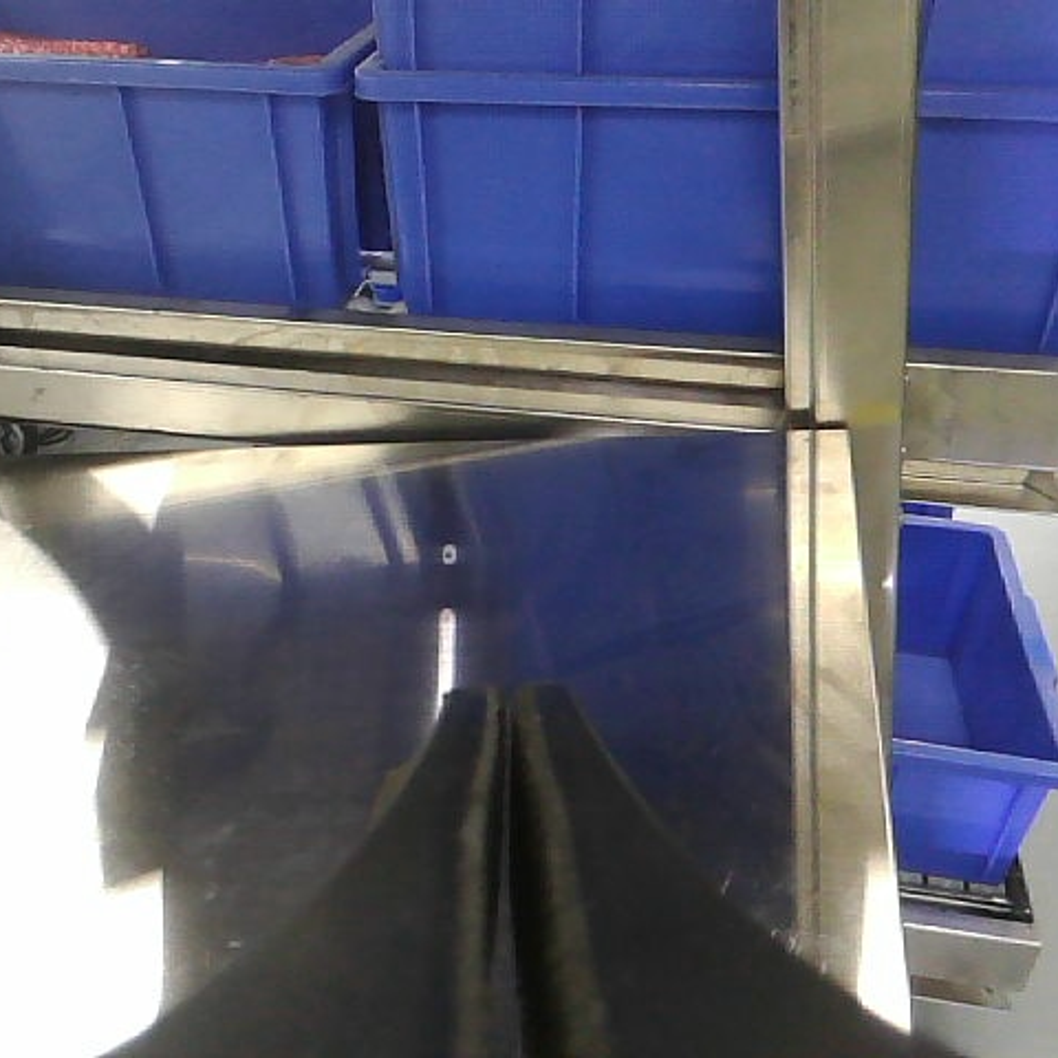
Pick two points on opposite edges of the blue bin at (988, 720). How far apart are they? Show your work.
Real size ≈ 37.4 cm
Opposite edges: (984, 880), (993, 530)
Size in pixels = √((993 - 984)² + (880 - 530)²) = 350 px
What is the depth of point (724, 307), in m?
0.710
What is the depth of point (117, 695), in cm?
52.5
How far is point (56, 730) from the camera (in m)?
0.509
